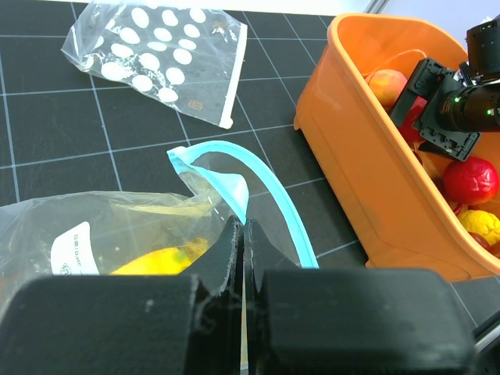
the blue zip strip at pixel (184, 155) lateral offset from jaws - 40 mm left.
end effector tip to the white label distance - 246 mm.
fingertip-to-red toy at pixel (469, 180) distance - 447 mm.
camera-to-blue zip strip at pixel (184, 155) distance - 206 mm.
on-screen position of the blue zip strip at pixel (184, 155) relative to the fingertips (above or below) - Above.
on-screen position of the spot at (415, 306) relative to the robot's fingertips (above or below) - Below.
